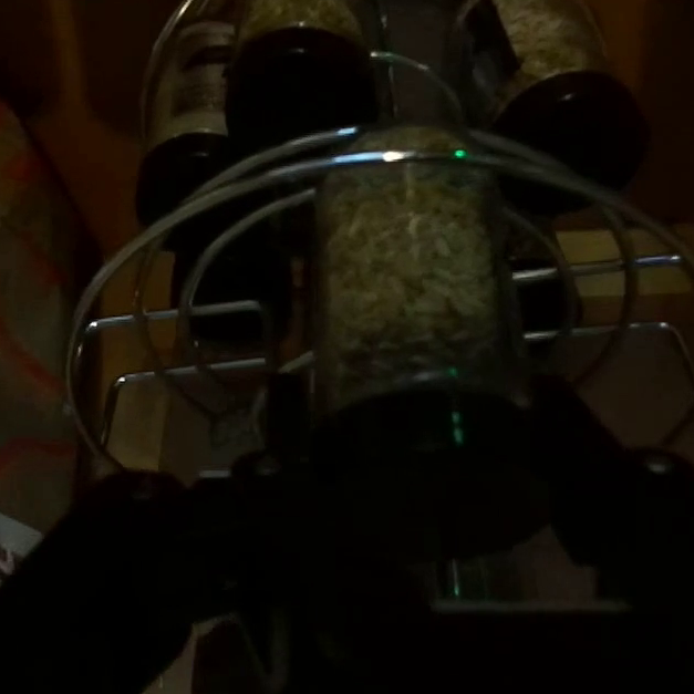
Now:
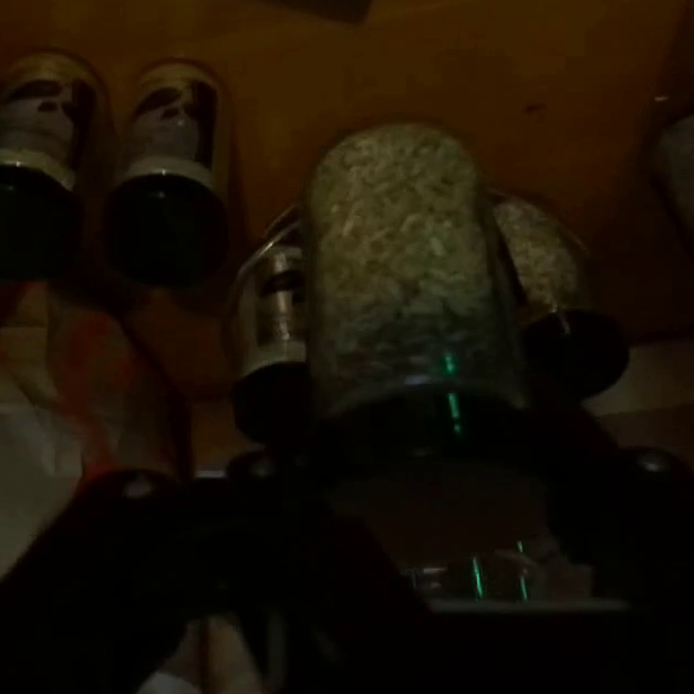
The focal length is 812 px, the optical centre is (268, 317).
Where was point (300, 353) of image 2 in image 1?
[227, 125]
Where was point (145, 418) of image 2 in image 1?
[36, 230]
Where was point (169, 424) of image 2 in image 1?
[73, 259]
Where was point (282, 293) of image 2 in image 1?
[213, 66]
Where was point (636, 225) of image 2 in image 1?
[657, 56]
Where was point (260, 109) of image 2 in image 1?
out of view
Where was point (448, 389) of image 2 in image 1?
moved
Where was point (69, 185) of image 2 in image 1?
out of view
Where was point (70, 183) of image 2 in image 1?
out of view
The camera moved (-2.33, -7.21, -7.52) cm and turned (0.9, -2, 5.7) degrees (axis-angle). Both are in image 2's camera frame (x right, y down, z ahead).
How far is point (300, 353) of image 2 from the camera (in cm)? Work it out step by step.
In image 1: (227, 125)
Lens distortion: small
Corrected for the turn = (227, 125) rotated by (-0.9, 2, -5.7) degrees = (237, 142)
Parallax in y = 142 - 353 = -211 px
Pixels from centre = 142 - 317 = -175 px
Depth = (focal length * move down - pixels from centre * move ahead) / parallax = (812 * (-7.21) - (-175) * (-7.52)) / (-211) = (-5854.52 - 1316) / (-211) = -7170.52 / (-211) = 34.0 cm
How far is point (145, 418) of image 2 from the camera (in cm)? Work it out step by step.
In image 1: (36, 230)
Lens distortion: small
Corrected for the turn = (36, 230) rotated by (-0.9, 2, -5.7) degrees = (60, 265)
Parallax in y = 265 - 418 = -153 px
Pixels from centre = 265 - 317 = -52 px
Depth = (focal length * move down - pixels from centre * move ahead) / parallax = (812 * (-7.21) - (-52) * (-7.52)) / (-153) = (-5854.52 - 391.04) / (-153) = -6245.56 / (-153) = 40.8 cm
